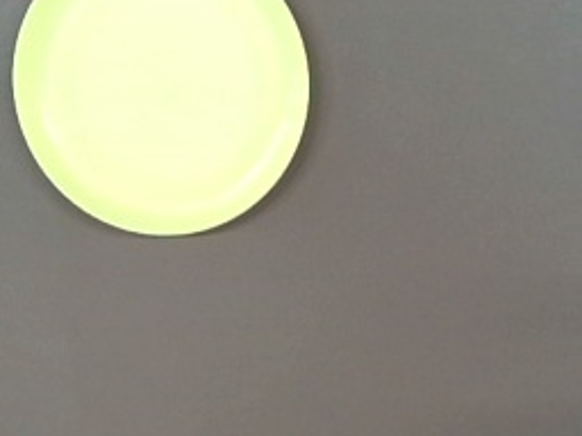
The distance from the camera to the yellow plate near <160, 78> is 57.8cm.
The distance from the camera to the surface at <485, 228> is 59.5cm.
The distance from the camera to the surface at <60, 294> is 60.0cm.
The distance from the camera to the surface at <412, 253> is 59.7cm.
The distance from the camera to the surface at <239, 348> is 60.6cm.
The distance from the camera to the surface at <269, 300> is 60.2cm.
